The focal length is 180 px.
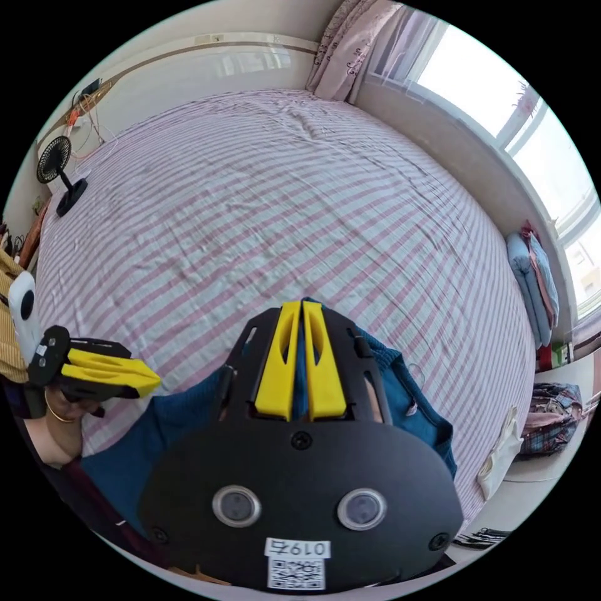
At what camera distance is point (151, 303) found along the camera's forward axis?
291mm

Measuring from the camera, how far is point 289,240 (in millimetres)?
402

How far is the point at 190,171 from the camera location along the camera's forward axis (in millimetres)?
413

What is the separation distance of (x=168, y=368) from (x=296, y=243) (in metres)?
0.39

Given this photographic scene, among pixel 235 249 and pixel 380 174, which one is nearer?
pixel 235 249

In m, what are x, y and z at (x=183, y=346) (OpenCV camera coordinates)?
(-0.228, 0.078, 0.284)

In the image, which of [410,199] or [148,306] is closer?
[148,306]

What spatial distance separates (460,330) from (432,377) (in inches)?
7.86

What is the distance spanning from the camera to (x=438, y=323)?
0.40 metres

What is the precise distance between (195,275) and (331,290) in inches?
11.72

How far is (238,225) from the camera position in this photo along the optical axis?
386mm

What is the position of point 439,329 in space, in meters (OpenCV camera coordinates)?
(0.370, 0.065, 0.390)

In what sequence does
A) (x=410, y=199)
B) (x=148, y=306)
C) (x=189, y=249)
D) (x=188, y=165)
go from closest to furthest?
1. (x=148, y=306)
2. (x=189, y=249)
3. (x=188, y=165)
4. (x=410, y=199)

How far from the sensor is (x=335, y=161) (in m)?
0.56

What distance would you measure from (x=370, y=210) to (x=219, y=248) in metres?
0.46

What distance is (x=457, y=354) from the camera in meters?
0.38

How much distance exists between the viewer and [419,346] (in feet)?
1.19

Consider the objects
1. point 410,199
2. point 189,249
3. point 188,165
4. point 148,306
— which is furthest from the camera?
point 410,199

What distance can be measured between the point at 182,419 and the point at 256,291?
0.917 ft

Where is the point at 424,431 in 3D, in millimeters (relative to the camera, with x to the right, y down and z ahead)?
(292, 304, 297)

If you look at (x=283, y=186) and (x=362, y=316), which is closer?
(x=362, y=316)

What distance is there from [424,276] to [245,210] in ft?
1.74

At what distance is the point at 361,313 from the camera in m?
0.37
